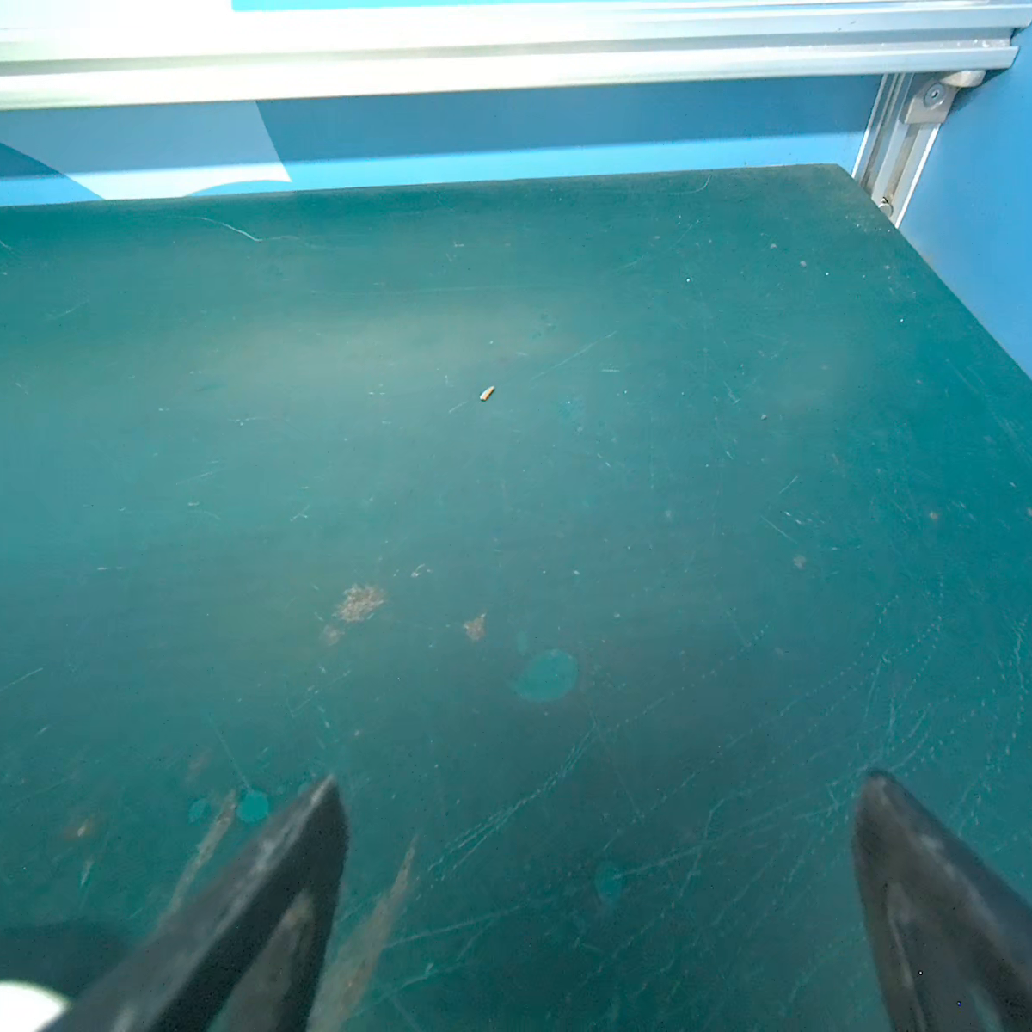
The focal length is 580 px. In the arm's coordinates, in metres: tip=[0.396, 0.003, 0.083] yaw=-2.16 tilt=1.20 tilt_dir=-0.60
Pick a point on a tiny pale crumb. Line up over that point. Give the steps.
Tiny pale crumb: at (488, 393)
Spot straight below the gripper: (581, 905)
Offset right in the picture ≈ -0.044 m
Offset up in the picture ≈ 0.179 m
Picture right, in the arm's axes = (cos(yaw), sin(yaw)) = (cos(-2.16), sin(-2.16)) = (-0.556, -0.831)
Picture up, in the arm's axes = (-sin(yaw), cos(yaw)) = (0.831, -0.556)
Move = offset right × picture right + offset up × picture up = -0.044 × (-0.556, -0.831) + 0.179 × (0.831, -0.556) = (0.173, -0.063) m
Target = tip + move = (0.396, 0.003) + (0.173, -0.063) = (0.569, -0.060) m
Distance to move = √(0.173² + (-0.063)²) = 0.184 m
Lined up to begin with (within 0.02 m)? 0.184 ≥ 0.02, so no
